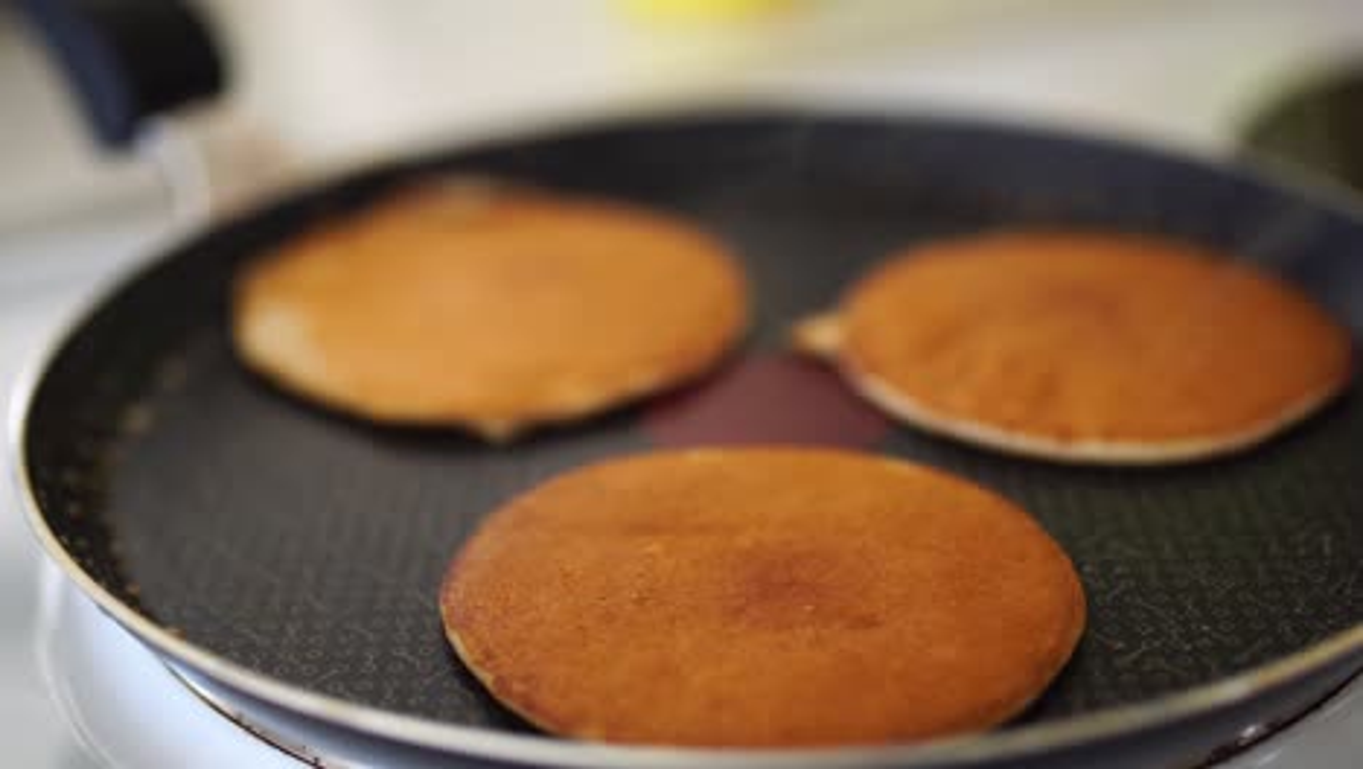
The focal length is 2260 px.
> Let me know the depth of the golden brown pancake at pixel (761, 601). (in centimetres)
Roughly 36.8 centimetres.
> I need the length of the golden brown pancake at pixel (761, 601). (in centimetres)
close to 10.5 centimetres
